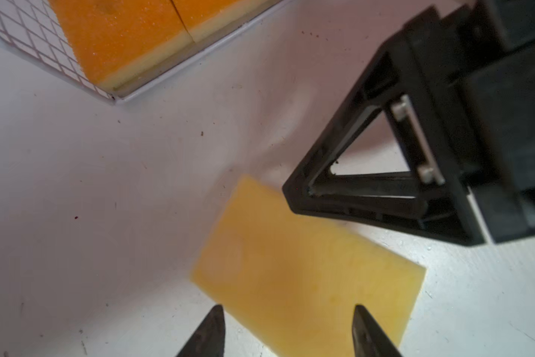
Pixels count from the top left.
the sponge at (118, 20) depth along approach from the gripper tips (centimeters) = 12
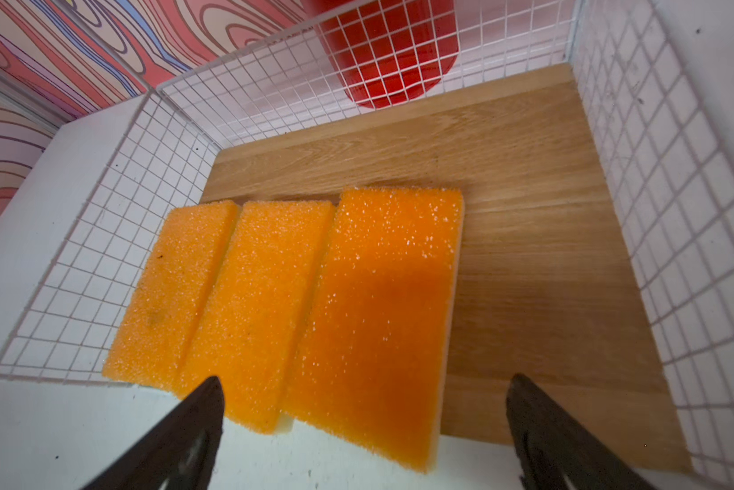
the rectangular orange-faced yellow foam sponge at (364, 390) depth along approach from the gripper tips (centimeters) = 2
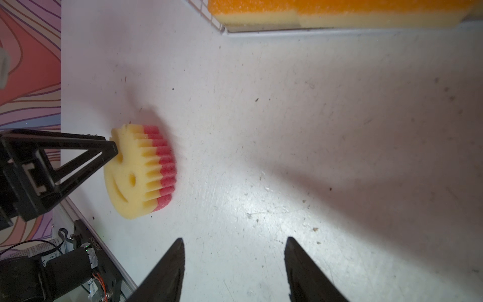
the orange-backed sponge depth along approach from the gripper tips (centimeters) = 9
